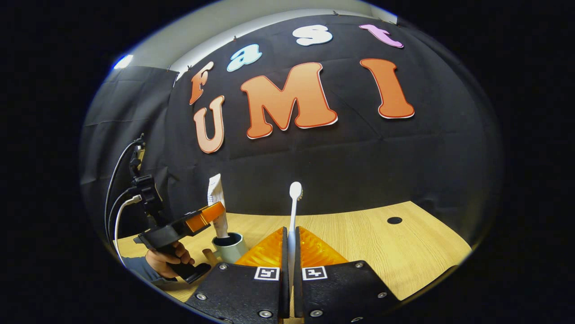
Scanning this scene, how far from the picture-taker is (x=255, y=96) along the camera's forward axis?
539 millimetres

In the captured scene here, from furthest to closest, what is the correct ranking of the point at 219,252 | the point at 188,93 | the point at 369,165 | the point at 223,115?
1. the point at 188,93
2. the point at 223,115
3. the point at 369,165
4. the point at 219,252

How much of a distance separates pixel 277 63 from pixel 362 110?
427 mm

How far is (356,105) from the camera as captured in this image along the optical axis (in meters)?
0.42

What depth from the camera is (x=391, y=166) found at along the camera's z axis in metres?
0.42

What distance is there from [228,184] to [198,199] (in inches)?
13.44

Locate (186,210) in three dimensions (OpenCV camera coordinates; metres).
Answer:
(-0.805, 0.392, 0.867)

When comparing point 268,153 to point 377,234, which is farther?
point 268,153

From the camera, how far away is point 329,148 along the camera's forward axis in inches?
19.23

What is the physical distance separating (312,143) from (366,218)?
1.196 ft

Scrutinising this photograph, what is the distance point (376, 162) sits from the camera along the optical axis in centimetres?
43.9

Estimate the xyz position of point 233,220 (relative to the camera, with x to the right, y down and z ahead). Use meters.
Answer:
(-0.260, 0.289, 0.595)

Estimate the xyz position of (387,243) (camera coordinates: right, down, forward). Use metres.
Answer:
(0.257, 0.228, 0.258)

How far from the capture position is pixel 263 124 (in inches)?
21.82

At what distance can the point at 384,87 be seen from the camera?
357mm

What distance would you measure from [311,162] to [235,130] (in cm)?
38.2

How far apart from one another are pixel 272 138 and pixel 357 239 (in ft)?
1.64

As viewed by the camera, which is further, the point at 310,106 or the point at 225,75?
the point at 225,75

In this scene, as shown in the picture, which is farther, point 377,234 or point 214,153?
point 214,153

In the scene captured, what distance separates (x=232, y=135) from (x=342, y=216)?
0.62 metres

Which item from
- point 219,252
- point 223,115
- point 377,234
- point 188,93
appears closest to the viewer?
point 219,252

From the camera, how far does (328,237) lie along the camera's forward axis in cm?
37.6

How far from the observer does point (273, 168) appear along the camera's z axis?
582 millimetres
